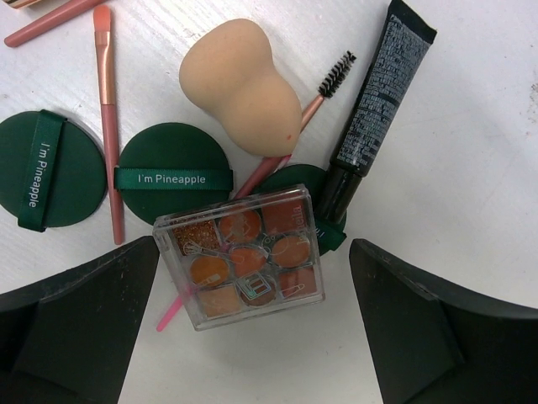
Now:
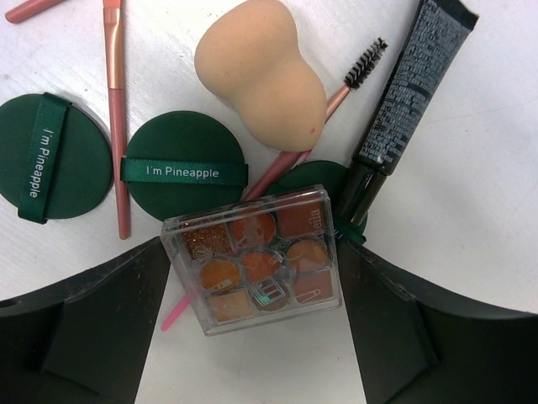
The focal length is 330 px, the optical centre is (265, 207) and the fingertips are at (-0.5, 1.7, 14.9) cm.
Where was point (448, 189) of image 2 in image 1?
[421, 188]
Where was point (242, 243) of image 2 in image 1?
[229, 239]
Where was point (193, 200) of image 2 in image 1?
[182, 205]
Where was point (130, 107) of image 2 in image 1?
[122, 120]
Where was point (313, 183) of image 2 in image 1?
[295, 183]
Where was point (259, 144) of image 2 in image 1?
[242, 151]
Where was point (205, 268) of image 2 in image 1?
[195, 263]
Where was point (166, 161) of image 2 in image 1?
[156, 169]
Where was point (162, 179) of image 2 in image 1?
[153, 186]
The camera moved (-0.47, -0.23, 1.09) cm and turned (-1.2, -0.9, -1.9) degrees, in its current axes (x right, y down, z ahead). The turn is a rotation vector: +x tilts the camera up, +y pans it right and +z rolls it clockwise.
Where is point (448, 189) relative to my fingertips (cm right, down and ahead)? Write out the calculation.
In image 1: (421, 188)
Lens distortion: small
With the camera's turn undone = (421, 188) rotated by (1.2, 0.9, 1.9) degrees = (428, 186)
Shift in x = 428 - 448 = -20 px
Pixels from centre = 428 - 265 = 163 px
Depth = (focal length * move right - pixels from centre * move ahead) / shift = (330 * (-0.47) - 163 * 1.09) / (-20) = (-155.1 - 177.67) / (-20) = -332.77 / (-20) = 16.6 cm
Right of the camera = (x - centre x) * depth / focal length = (448 - 265) * 16.6 / 330 = 9.2 cm
Down from the camera = (y - centre y) * depth / focal length = (189 - 207) * 16.6 / 330 = -0.9 cm
From the fingertips = (right, down, depth) - fingertips = (9.2, -0.9, 16.6) - (-0.5, 1.7, 14.9) = (9.7, -2.6, 1.7) cm
Between the fingers? no
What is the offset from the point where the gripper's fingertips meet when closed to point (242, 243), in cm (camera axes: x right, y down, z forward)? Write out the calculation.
In image 1: (229, 239)
Lens distortion: small, but the parallax is too slight for a reliable depth
Depth: about 13.0 cm
Right of the camera = (x - centre x) * depth / focal length = (242 - 265) * 13.0 / 330 = -0.9 cm
Down from the camera = (y - centre y) * depth / focal length = (243 - 207) * 13.0 / 330 = 1.4 cm
From the fingertips = (right, down, depth) - fingertips = (-0.9, 1.4, 13.0) - (-0.5, 1.7, 14.9) = (-0.4, -0.3, -1.9) cm
Between the fingers? maybe
